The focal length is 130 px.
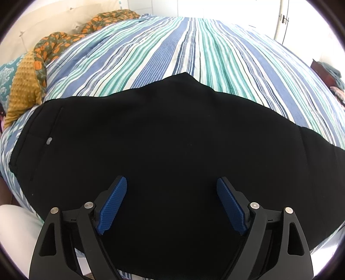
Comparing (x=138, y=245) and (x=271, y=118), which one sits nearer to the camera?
(x=138, y=245)

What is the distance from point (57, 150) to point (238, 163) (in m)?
0.232

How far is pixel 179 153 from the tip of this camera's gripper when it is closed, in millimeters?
26

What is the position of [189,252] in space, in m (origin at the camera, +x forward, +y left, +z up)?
(0.083, -0.016, -0.092)

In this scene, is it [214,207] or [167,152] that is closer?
[214,207]

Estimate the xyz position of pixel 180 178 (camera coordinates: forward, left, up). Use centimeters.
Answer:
(11.9, -0.9, -3.3)

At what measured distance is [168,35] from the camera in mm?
405

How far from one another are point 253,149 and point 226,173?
4.7cm

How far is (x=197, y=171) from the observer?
0.401 ft

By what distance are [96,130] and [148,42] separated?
377mm

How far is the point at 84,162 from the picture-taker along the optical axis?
12.8 cm

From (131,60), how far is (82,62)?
228 millimetres

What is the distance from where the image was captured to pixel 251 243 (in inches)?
1.54

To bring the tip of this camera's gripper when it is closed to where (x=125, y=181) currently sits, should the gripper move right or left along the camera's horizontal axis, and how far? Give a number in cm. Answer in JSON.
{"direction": "left", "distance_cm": 4.0}

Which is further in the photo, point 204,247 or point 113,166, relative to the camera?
point 113,166

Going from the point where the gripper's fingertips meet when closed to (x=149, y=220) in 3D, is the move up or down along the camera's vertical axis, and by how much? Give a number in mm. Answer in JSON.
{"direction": "down", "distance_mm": 32}

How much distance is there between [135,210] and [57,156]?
138 millimetres

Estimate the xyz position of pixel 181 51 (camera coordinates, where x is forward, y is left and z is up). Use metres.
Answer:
(0.297, -0.028, 0.246)

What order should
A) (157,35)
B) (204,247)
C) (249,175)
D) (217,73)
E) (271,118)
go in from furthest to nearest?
(157,35) > (217,73) > (271,118) > (249,175) > (204,247)

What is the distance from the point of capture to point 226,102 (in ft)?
0.557

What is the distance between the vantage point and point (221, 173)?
0.120 metres

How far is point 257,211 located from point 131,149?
0.415 ft

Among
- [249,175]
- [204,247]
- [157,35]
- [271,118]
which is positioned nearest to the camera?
[204,247]

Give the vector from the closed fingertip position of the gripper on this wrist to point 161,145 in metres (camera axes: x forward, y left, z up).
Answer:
(0.008, 0.010, 0.032)

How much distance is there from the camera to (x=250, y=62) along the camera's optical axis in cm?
28.5

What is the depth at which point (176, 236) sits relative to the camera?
0.300 ft

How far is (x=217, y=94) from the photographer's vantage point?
0.575 ft
